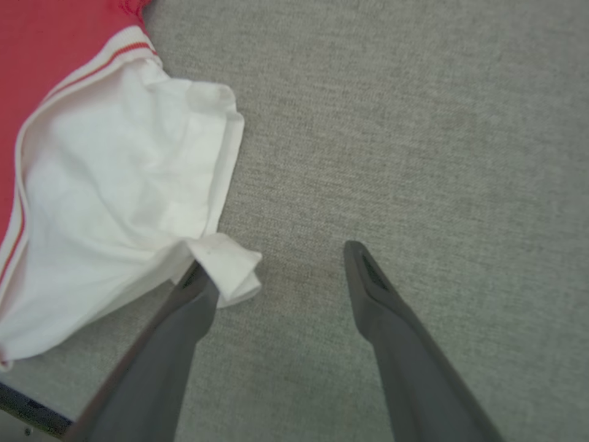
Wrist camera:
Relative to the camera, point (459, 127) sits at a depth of 0.14 meters.
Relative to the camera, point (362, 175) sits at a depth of 0.14 meters.
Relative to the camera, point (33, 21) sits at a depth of 0.14 meters.
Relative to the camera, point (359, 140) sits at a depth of 0.14 meters.
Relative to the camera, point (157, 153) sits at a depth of 0.13 meters.
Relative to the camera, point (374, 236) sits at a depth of 0.13 meters.
